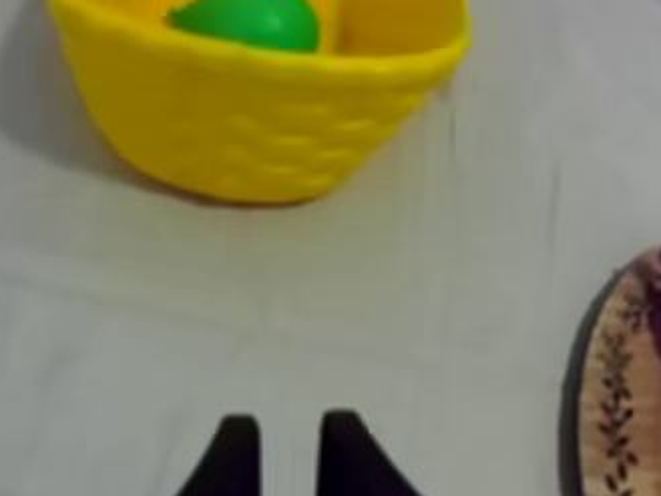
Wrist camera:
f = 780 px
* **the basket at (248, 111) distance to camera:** 33 cm.
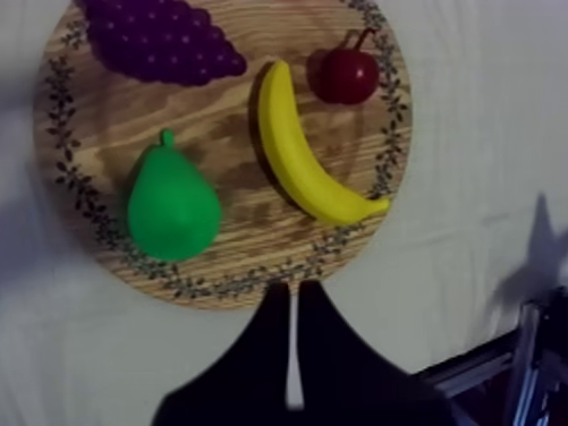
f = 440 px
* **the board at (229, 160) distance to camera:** 38 cm.
